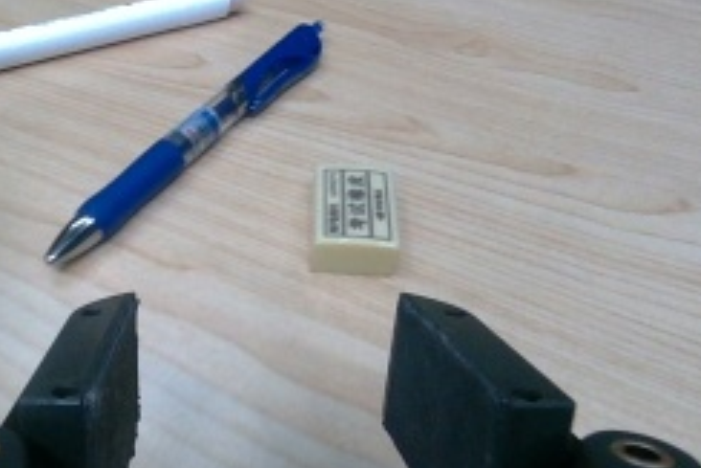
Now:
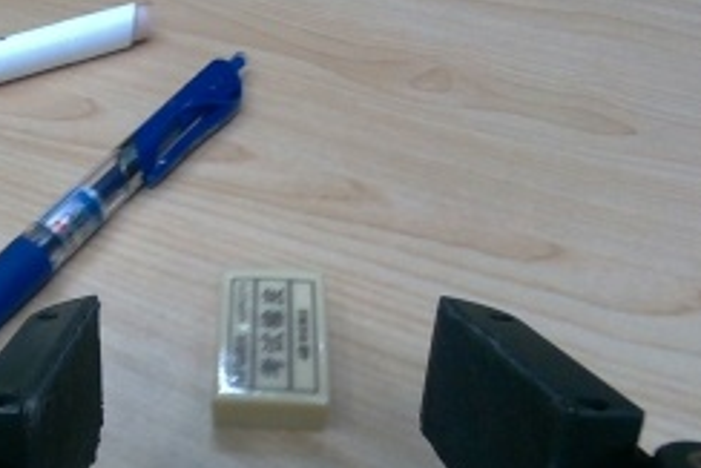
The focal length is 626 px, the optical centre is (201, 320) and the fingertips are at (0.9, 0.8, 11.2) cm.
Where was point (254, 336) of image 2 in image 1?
[343, 205]
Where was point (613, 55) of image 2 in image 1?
[622, 33]
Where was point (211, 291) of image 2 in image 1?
[303, 187]
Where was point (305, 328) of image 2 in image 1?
[380, 201]
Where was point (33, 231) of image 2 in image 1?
[171, 136]
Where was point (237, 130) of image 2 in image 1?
[316, 80]
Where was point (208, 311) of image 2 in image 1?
[302, 200]
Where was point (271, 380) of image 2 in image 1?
[357, 231]
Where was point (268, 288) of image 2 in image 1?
[352, 176]
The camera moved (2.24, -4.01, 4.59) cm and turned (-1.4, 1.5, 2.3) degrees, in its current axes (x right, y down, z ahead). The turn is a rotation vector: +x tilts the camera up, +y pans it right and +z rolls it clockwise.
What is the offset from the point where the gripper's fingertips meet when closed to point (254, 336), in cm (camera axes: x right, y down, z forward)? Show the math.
Same point in image 1: (343, 205)
Lens distortion: small
Corrected for the turn = (343, 205) rotated by (1.4, -1.5, -2.3) degrees = (321, 185)
Shift in y = 185 - 336 = -151 px
Pixels from centre = 185 - 320 = -135 px
Depth = (focal length * move down - pixels from centre * move ahead) / shift = (626 * (-4.01) - (-135) * 4.59) / (-151) = (-2510.26 - (-619.65)) / (-151) = -1890.61 / (-151) = 12.5 cm
Right of the camera = (x - centre x) * depth / focal length = (254 - 201) * 12.5 / 626 = 1.1 cm
Down from the camera = (y - centre y) * depth / focal length = (336 - 320) * 12.5 / 626 = 0.3 cm
Offset = (right, down, depth) - fingertips = (1.1, 0.3, 12.5) - (0.9, 0.8, 11.2) = (0.2, -0.5, 1.3) cm
Would the fingertips close on that exact spot? maybe
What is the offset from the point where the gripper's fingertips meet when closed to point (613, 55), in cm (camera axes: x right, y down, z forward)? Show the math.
Same point in image 1: (622, 33)
Lens distortion: small
Corrected for the turn = (622, 33) rotated by (1.4, -1.5, -2.3) degrees = (591, 3)
Shift in y = 3 - 55 = -52 px
Pixels from centre = 3 - 320 = -317 px
Depth = (focal length * move down - pixels from centre * move ahead) / shift = (626 * (-4.01) - (-317) * 4.59) / (-52) = (-2510.26 - (-1455.03)) / (-52) = -1055.23 / (-52) = 20.3 cm
Right of the camera ≈ 13.6 cm
Down from the camera ≈ -8.6 cm
Offset = (right, down, depth) - fingertips = (13.6, -8.6, 20.3) - (0.9, 0.8, 11.2) = (12.7, -9.4, 9.1) cm
Would the fingertips close on that exact spot? no
